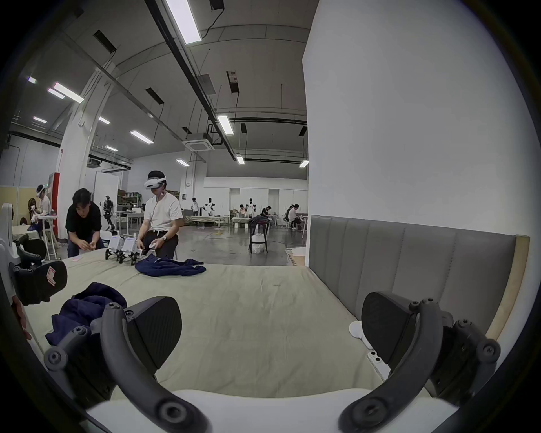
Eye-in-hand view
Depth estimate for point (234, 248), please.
Looks like 3.72 m.
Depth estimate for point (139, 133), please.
Looks like 3.82 m.
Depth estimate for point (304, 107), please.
Looks like 5.35 m.
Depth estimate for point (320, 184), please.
Looks like 1.26 m.
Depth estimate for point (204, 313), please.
Looks like 0.51 m.
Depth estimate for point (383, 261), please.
Looks like 0.40 m.
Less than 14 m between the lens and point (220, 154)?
Yep.
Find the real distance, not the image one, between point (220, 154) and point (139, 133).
They're about 4.40 m apart.
